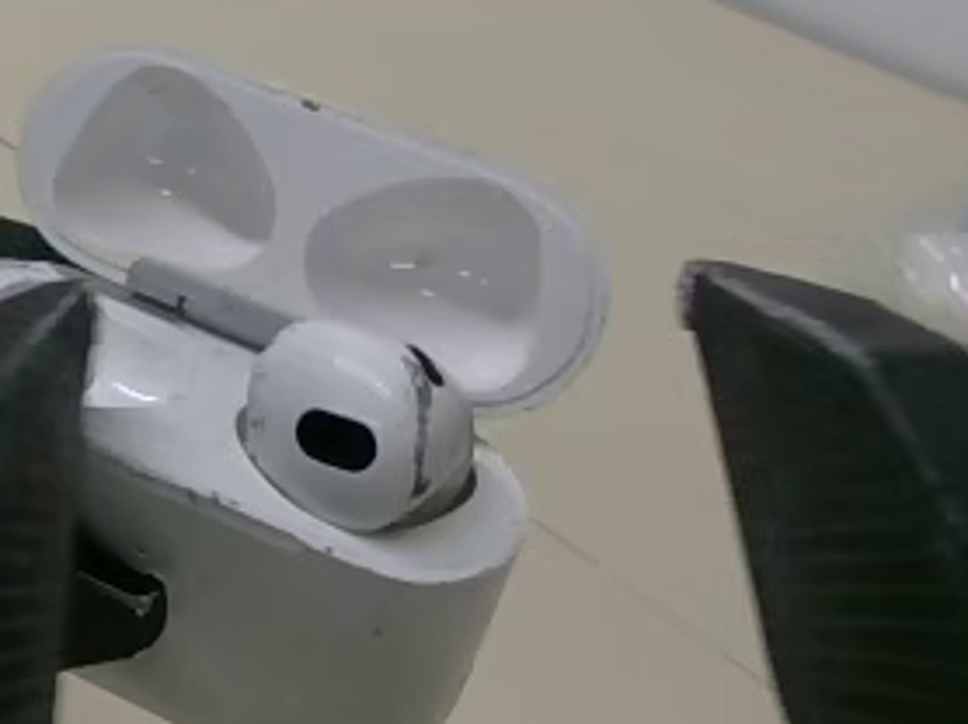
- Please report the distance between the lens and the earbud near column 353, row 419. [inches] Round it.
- About 4 in.
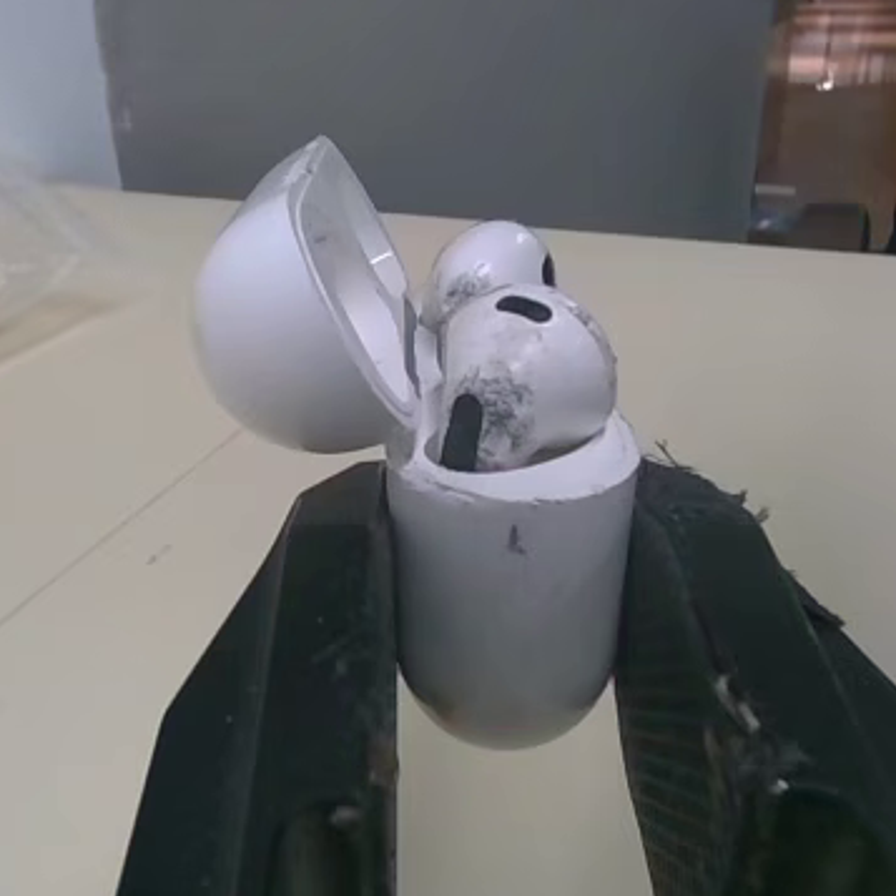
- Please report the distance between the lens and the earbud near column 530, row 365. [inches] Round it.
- About 3 in.
